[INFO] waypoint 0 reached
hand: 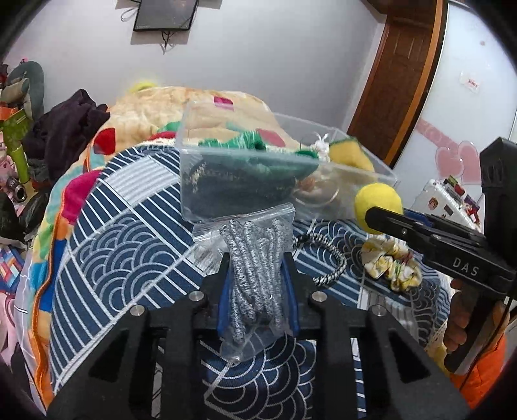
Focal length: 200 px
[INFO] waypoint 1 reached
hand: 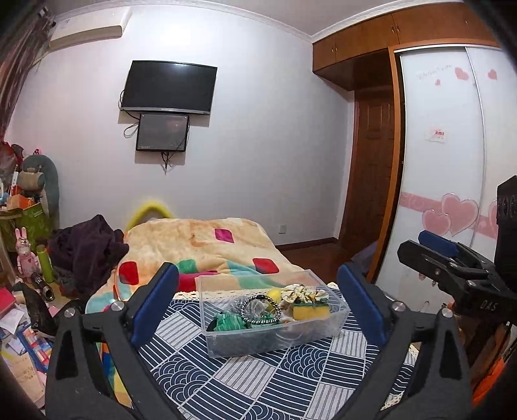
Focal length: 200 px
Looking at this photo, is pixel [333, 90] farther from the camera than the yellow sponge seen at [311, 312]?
Yep
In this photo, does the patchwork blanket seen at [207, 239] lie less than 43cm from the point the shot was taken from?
Nope
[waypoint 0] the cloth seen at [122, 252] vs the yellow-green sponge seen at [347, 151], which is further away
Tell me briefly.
The yellow-green sponge is further.
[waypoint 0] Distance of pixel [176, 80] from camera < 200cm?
Yep
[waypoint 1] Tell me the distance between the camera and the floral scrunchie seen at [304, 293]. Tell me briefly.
About 33.2cm from the camera.
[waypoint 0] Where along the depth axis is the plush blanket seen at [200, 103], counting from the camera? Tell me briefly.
23.6cm or so.
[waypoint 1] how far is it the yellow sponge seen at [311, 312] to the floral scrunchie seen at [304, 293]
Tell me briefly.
4.8cm
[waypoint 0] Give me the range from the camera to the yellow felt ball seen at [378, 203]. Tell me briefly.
It's about 15.3cm away.
